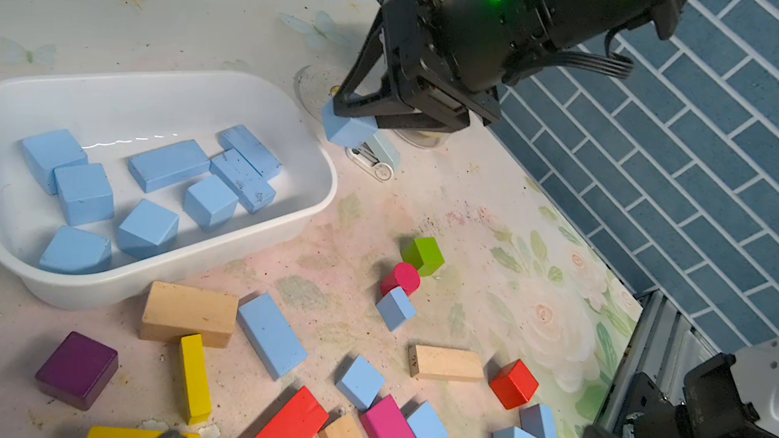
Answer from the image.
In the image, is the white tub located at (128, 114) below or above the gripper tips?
In the image, the white tub located at (128, 114) is above the gripper tips.
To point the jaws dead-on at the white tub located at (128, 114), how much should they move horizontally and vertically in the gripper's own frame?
Adjust 0.215 m left and 0.002 m up.
